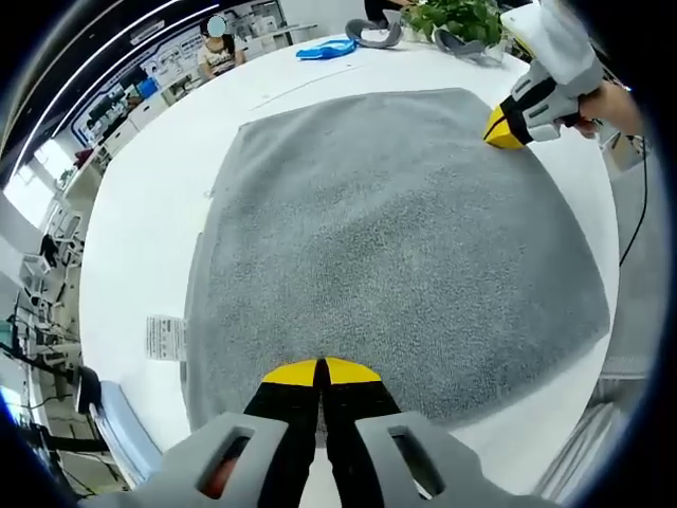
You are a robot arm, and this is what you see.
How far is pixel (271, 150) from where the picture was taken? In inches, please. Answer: I'd estimate 8.0in.
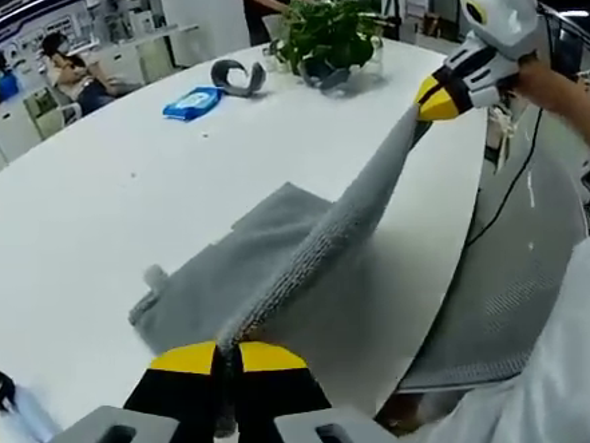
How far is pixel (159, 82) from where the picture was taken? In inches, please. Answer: I'd estimate 38.3in.
